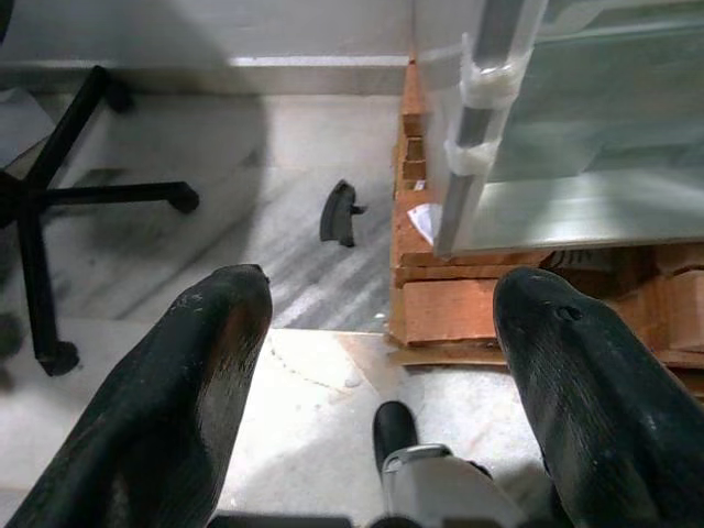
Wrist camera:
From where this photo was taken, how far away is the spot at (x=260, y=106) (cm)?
Approximately 89.6 centimeters

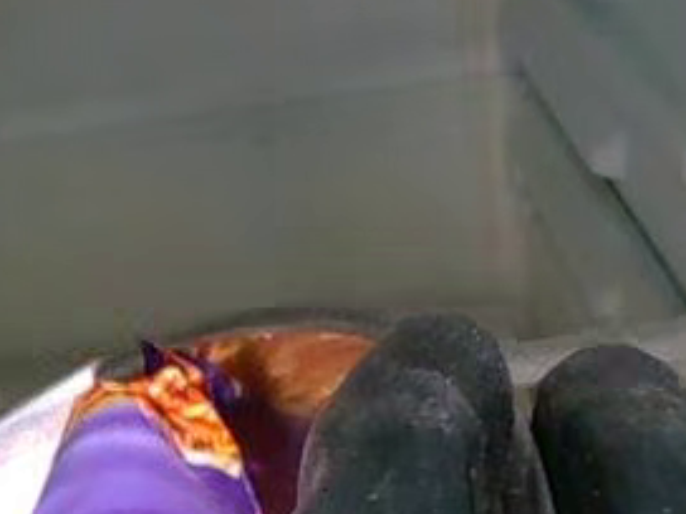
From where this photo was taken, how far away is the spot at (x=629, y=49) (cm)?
Approximately 31.1 centimeters

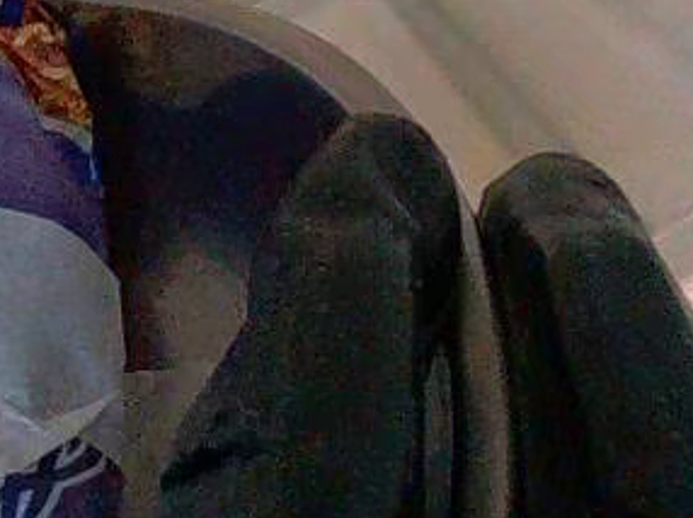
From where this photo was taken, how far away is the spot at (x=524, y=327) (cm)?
Approximately 7.6 centimeters

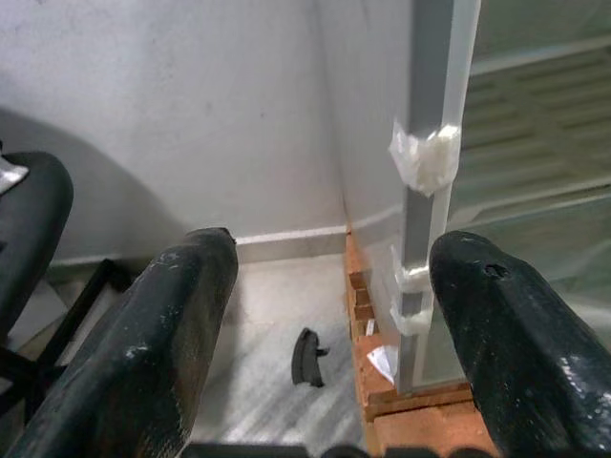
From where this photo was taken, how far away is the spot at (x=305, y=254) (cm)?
Approximately 96.7 centimeters

